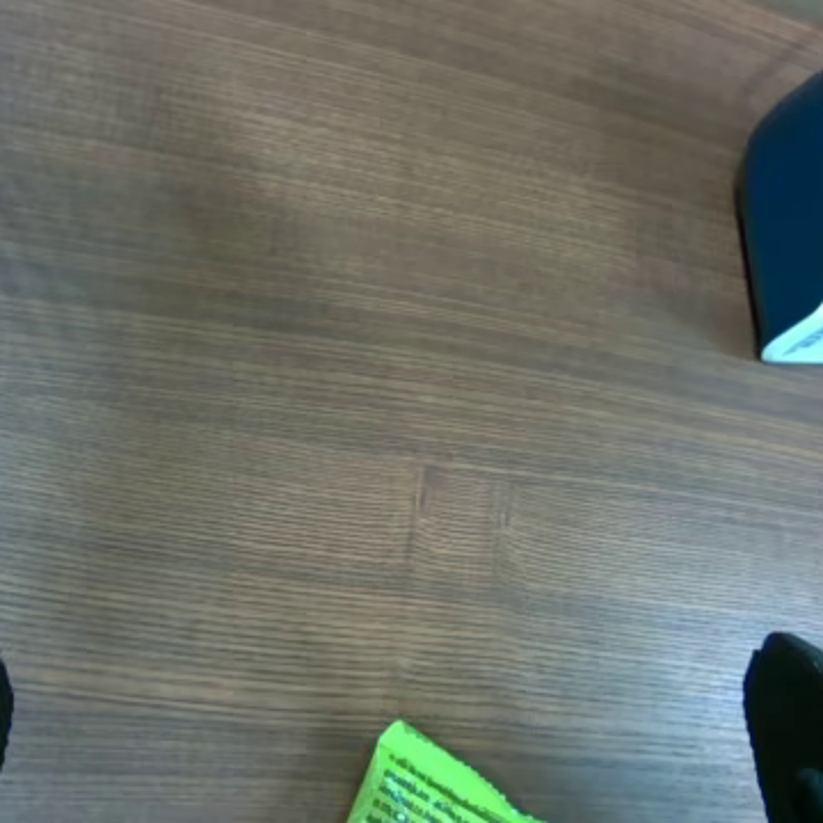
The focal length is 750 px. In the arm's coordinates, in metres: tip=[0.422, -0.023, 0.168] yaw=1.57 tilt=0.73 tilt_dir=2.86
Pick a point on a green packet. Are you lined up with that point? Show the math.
Green packet: pixel (421, 787)
Where the gripper would land if lowered straight down: (255, 624)
Offset right in the picture ≈ 0.060 m
Offset up in the picture ≈ -0.056 m
Picture right, in the arm's axes = (cos(yaw), sin(yaw)) = (cos(1.57), sin(1.57)) = (0.001, 1.000)
Picture up, in the arm's axes = (-sin(yaw), cos(yaw)) = (-1.000, 0.001)
Move = offset right * picture right + offset up * picture up = 0.060 * (0.001, 1.000) + (-0.056) * (-1.000, 0.001) = (0.056, 0.060) m
Goal = tip + move = (0.422, -0.023) + (0.056, 0.060) = (0.478, 0.037) m
Length of the move = sqrt(0.056^2 + 0.060^2) = 0.082 m
Lined up (within 0.02 m)? 0.082 >= 0.02, so no
